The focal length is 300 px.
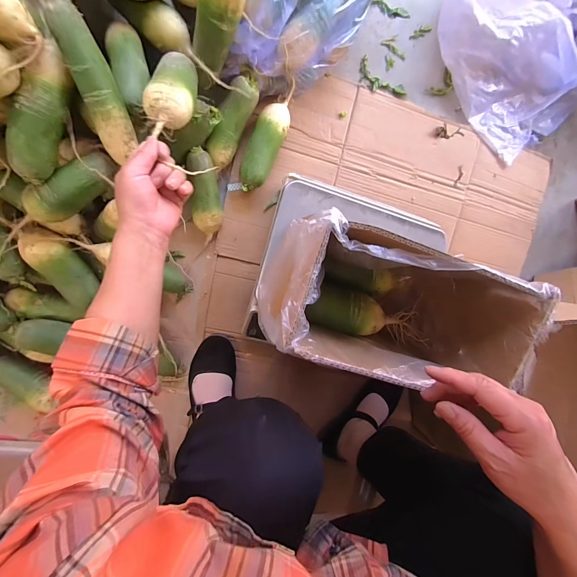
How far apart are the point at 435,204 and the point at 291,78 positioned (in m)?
0.396

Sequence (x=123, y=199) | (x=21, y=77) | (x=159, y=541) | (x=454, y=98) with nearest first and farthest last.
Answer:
(x=159, y=541) → (x=123, y=199) → (x=21, y=77) → (x=454, y=98)

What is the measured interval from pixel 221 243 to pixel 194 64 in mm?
293

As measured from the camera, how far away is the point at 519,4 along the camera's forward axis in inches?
21.88

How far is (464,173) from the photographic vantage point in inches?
26.56

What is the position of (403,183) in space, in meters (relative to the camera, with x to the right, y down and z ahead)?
(0.249, -0.228, 0.646)

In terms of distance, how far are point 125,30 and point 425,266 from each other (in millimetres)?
543

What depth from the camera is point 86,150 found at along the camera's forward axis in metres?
0.454

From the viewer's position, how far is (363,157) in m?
0.629

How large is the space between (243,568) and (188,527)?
0.044m

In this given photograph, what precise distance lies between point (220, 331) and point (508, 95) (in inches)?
32.72

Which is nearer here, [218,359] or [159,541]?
[159,541]

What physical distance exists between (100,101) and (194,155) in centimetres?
14.9

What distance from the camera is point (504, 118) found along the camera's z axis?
0.671 m

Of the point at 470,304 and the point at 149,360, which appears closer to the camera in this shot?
the point at 149,360

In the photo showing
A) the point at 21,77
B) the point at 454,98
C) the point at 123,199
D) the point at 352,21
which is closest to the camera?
the point at 123,199

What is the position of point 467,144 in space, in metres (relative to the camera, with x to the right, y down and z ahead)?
(0.398, -0.320, 0.665)

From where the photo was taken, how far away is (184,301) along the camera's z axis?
1.997 ft

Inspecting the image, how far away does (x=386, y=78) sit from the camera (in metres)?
0.621

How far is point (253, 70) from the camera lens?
1.668 ft

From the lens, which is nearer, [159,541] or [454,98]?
[159,541]

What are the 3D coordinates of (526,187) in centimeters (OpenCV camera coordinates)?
(56.8, -24.2, 71.3)

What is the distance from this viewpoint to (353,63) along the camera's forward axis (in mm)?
609
